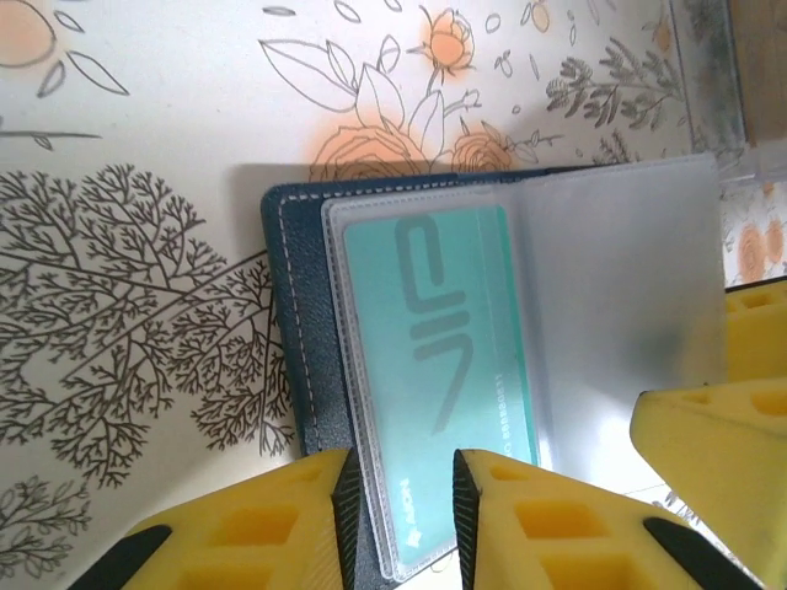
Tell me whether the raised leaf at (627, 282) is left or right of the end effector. right
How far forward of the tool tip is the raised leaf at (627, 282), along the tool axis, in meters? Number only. 0.049
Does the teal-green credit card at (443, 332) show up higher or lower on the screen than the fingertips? Higher.
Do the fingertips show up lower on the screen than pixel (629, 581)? Nope.
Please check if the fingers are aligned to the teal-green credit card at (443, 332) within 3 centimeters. Yep.
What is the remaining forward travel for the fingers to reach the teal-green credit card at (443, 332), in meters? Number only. 0.039
